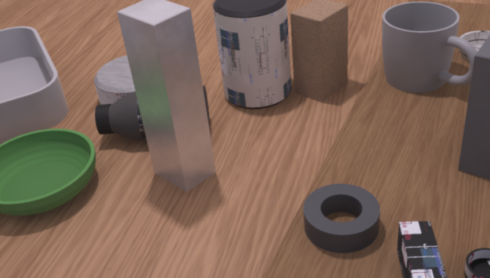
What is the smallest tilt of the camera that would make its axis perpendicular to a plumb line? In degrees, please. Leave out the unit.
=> 35
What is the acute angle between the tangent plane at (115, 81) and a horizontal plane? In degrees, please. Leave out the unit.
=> 0
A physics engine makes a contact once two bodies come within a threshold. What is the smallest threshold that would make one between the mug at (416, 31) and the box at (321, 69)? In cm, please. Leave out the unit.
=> 3.6
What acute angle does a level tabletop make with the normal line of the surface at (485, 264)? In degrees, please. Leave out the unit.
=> 90
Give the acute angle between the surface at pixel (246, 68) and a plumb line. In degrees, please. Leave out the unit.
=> 0
